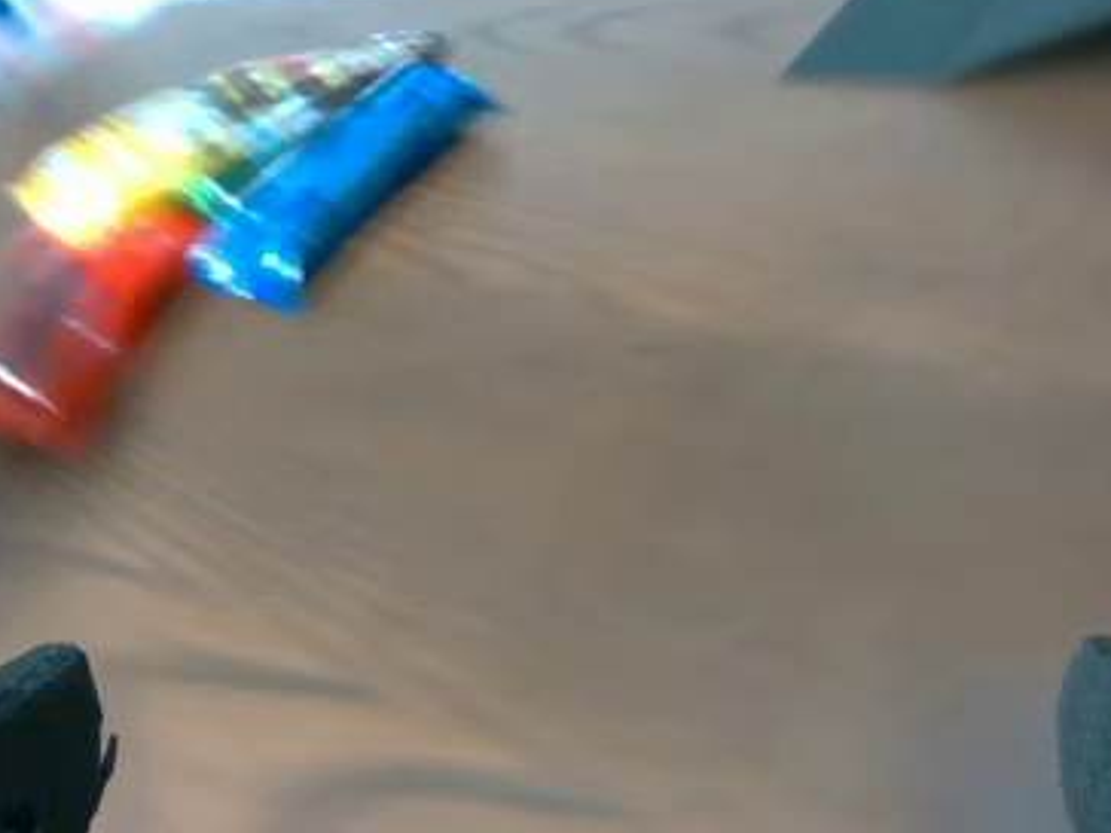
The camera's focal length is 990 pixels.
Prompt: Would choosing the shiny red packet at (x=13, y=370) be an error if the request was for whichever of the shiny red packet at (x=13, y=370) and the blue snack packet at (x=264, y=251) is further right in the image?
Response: Yes.

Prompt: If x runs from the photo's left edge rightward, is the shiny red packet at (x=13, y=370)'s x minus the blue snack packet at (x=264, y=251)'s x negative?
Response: Yes.

